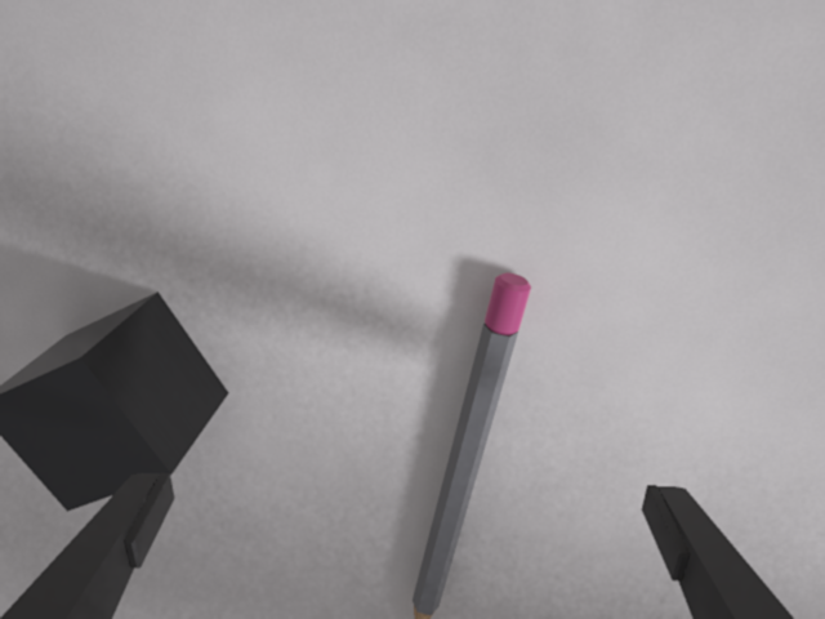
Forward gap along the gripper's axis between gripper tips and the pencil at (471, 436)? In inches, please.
1.2 in
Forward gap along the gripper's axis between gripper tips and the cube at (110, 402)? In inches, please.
0.6 in
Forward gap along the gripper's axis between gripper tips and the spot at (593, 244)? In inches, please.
1.4 in
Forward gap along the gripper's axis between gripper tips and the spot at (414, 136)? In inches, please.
1.6 in
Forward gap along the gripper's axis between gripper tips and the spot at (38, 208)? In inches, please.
2.0 in
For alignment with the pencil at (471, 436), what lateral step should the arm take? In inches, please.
0.6 in to the right
